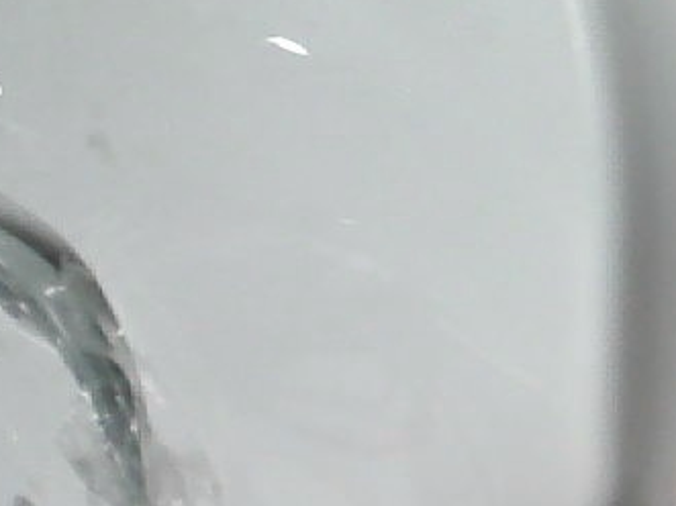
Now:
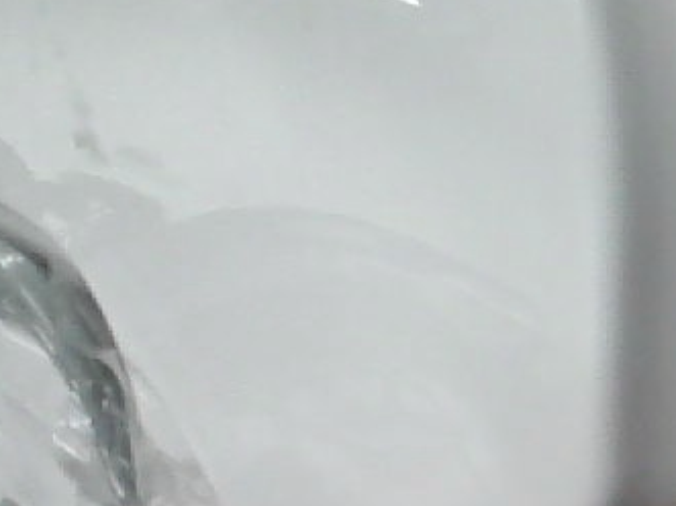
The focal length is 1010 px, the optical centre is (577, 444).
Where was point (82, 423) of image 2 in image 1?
[93, 422]
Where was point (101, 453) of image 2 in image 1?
[111, 452]
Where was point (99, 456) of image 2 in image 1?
[109, 454]
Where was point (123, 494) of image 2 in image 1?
[133, 493]
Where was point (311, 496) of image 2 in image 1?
[314, 493]
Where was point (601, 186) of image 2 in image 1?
[599, 184]
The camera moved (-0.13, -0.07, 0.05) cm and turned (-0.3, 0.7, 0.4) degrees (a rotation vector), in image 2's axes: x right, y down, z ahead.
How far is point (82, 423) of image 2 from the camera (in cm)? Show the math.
In image 1: (93, 422)
Lens distortion: small
With the camera's turn undone = (93, 422) rotated by (0.3, -0.7, -0.4) degrees = (78, 420)
Disparity in x = 78 − 82 = -4 px, too small to triangulate
Depth ≈ 18.1 cm
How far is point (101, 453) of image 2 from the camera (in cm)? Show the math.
In image 1: (111, 452)
Lens distortion: small
With the camera's turn undone = (111, 452) rotated by (0.3, -0.7, -0.4) degrees = (96, 450)
Disparity in x = 96 − 101 = -5 px, too small to triangulate
Depth ≈ 17.8 cm
